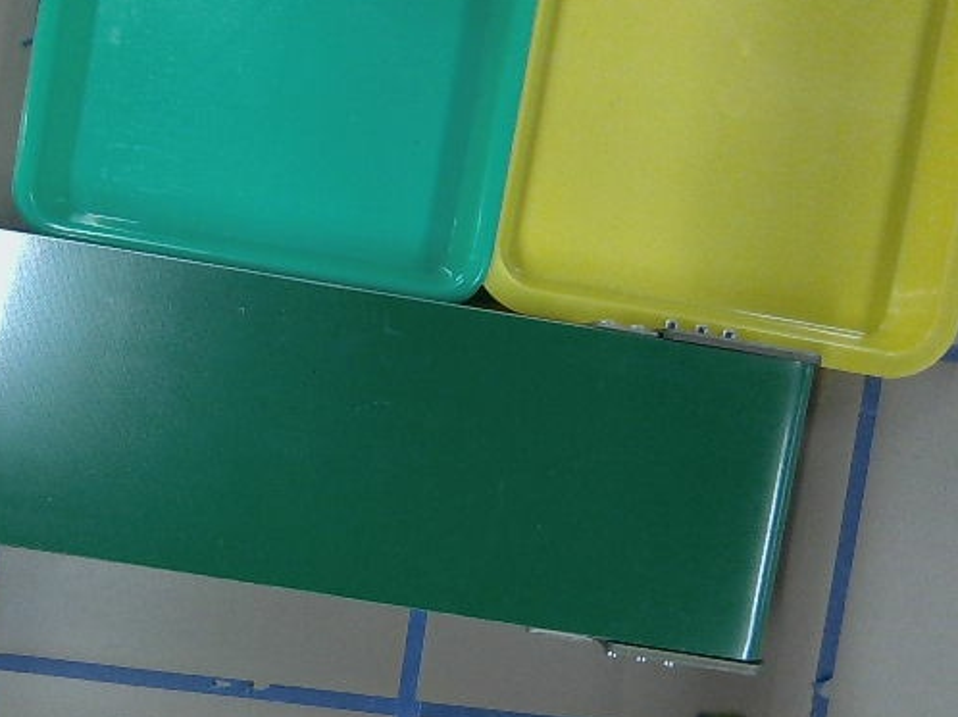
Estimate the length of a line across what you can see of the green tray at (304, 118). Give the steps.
Physical size ≈ 24.9 cm
Edge pixels: (33, 55), (512, 131)
Size in the image = √((512 − 33)² + (131 − 55)²) = 485 px
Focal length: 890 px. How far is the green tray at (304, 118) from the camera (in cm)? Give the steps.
Depth = focal length × physical size ÷ size in the image = 890 × 24.9 ÷ 485 = 45.7 cm
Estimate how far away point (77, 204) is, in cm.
48.4
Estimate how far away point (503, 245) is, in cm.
47.1
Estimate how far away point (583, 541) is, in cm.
43.5
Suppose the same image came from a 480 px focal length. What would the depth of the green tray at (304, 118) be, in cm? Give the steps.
Depth = focal length × physical size ÷ size in the image = 480 × 24.9 ÷ 485 = 24.6 cm
